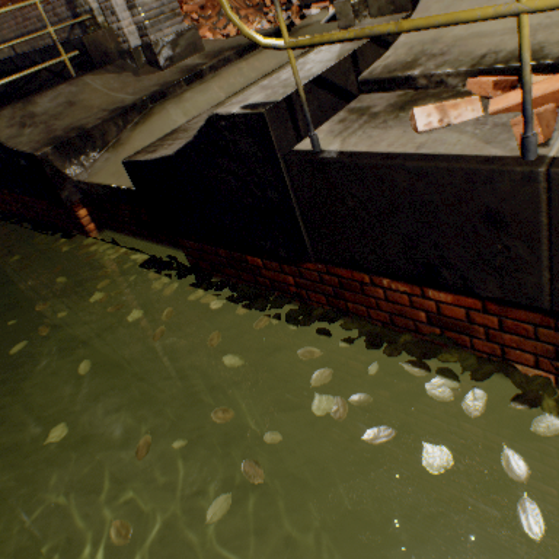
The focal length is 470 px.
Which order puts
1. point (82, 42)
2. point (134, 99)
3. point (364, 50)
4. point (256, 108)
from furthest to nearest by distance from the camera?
point (82, 42)
point (134, 99)
point (364, 50)
point (256, 108)

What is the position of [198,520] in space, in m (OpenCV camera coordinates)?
(-1.02, 2.94, 6.38)

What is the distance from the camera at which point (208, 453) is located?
672 cm

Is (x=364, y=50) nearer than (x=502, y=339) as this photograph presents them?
No

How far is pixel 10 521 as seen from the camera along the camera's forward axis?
7.73m

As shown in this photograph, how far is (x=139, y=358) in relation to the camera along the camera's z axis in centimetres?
733

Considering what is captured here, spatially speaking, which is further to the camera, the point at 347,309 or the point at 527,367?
the point at 347,309

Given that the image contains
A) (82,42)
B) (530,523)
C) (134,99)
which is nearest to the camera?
(530,523)

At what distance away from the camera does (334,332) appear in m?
3.37

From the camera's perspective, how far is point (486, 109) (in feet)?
7.05

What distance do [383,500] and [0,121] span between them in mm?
5741

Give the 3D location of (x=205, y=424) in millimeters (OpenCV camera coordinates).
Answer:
(-1018, 1926, 6791)

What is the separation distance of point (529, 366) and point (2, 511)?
27.7ft

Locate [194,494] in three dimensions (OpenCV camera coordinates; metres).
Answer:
(-1.12, 2.73, 6.60)

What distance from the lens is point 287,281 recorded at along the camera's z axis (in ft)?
10.9

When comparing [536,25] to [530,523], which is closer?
[530,523]

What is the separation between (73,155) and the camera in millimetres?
4829

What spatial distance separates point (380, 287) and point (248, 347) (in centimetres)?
201

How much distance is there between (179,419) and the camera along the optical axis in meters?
7.14

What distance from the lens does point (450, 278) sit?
2.27m

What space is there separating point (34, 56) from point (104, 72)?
3103 millimetres

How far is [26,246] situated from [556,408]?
25.1 feet

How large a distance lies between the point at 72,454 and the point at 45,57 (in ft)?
22.2
